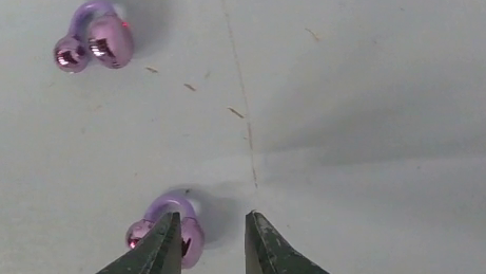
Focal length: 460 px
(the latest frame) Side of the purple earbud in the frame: left.
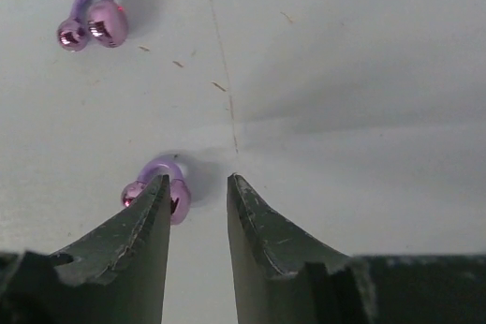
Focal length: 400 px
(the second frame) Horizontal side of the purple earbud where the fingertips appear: right
